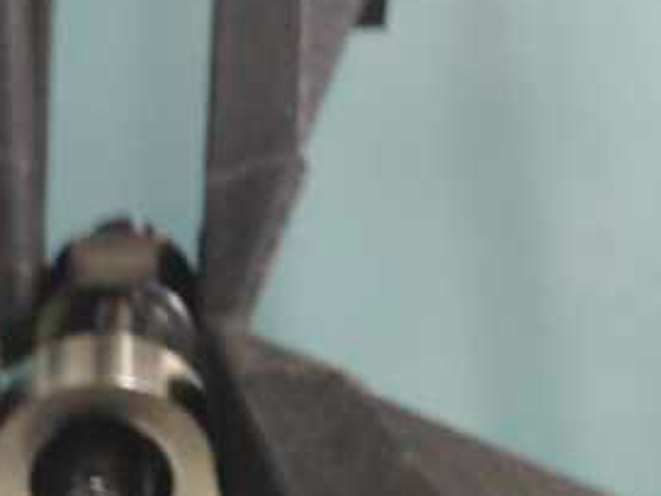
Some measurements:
I'd like the distance from the camera to the silvery washer seen at 100,453. I need it in cm. 13.9
Tell me the distance from the viewpoint to the surface at 246,217. I need it in cm. 15.7
In terms of distance from the camera, does the surface at 8,88 exceed the surface at 426,346? nope
